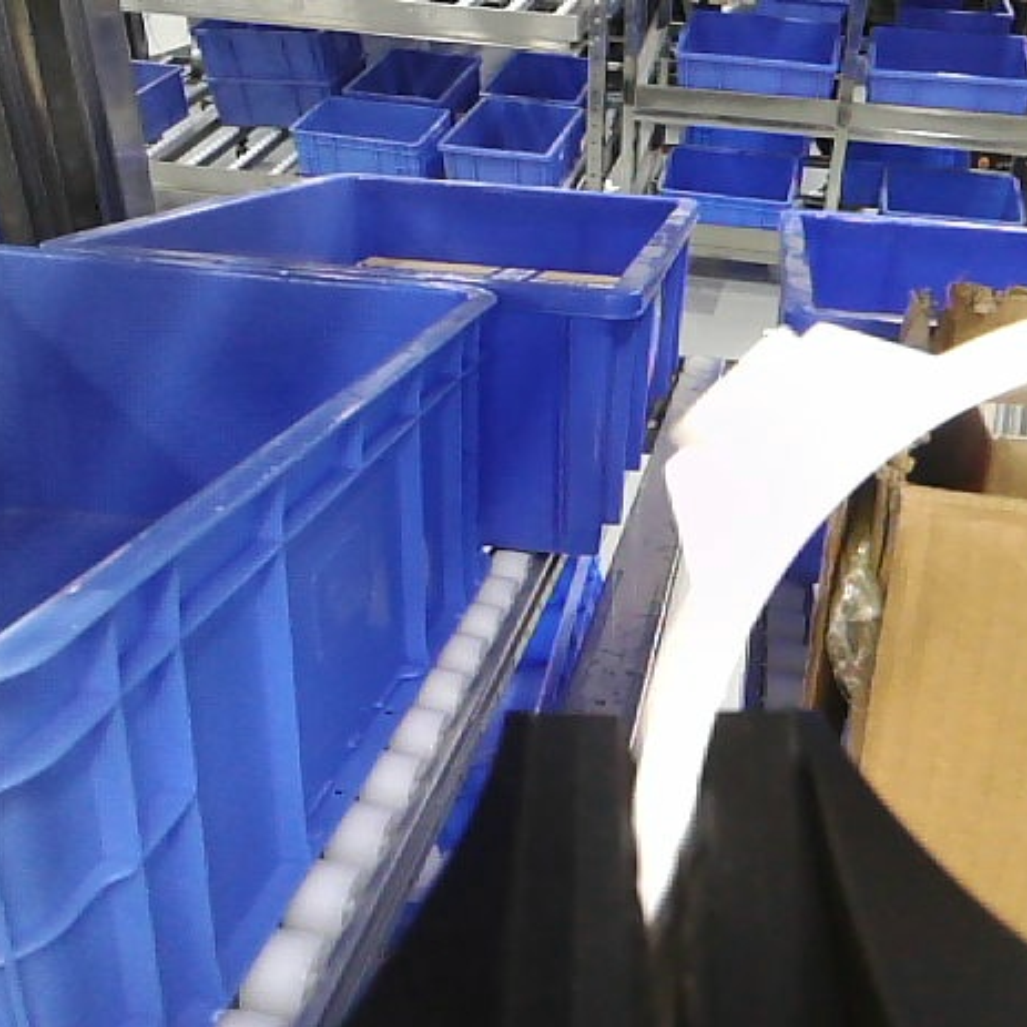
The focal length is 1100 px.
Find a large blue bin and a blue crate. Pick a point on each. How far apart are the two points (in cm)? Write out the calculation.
Large blue bin: at (131, 755), depth ≈ 27.4 cm
Blue crate: at (741, 54), depth ≈ 253.2 cm
Difference in the image plane ≈ 111.6 cm
Depth difference = 253.2 - 27.4 = 225.8 cm
Straight-line distance = √(difference in the image plane² + depth difference²) = √(111.6² + 225.8²) = 251.9 cm
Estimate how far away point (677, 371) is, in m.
0.929
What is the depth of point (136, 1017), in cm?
29.7
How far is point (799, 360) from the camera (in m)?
0.149
